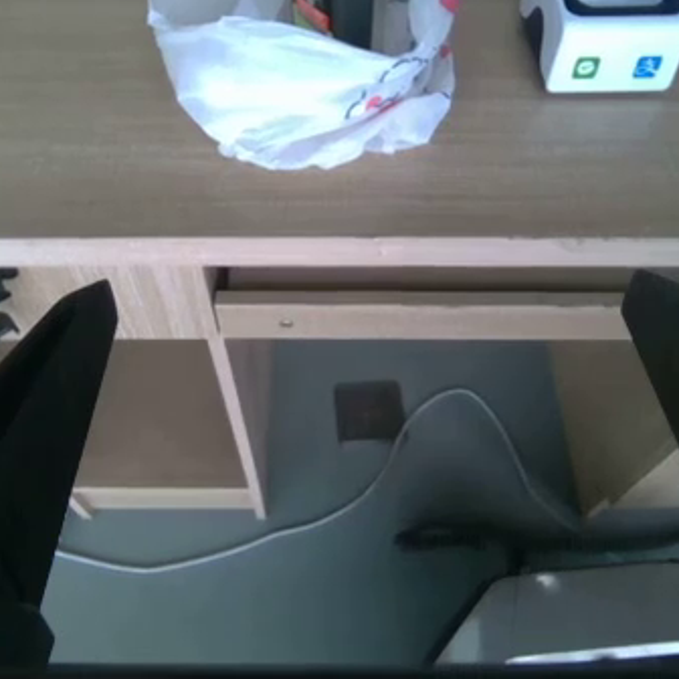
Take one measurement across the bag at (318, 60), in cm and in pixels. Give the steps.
Physical size ≈ 20.1 cm
Endpoints: (164, 60), (451, 60)
Size in pixels = 451 - 164 = 287 px
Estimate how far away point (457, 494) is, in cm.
103.8
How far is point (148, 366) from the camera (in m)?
1.056
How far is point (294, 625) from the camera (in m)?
0.939
